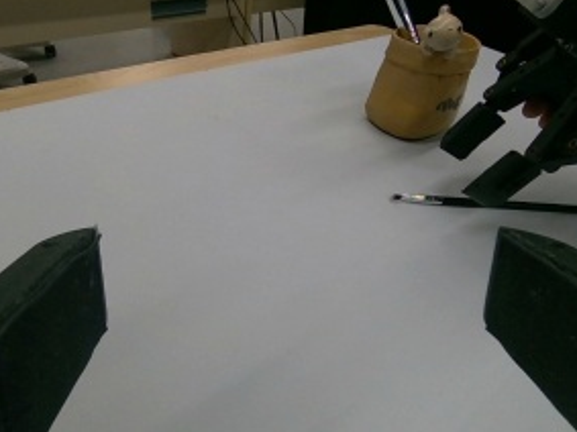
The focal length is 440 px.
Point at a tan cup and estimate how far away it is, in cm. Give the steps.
Location: (421, 88)
Edges: (380, 67), (461, 96)
Size in pixels = √((461 − 380)² + (96 − 67)²) = 86 px
Actual size ≈ 7.1 cm
Depth = focal length × actual size ÷ size in pixels = 440 × 7.1 ÷ 86 = 36.3 cm
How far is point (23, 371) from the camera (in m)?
0.07
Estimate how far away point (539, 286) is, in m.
0.08
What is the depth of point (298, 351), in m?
0.22
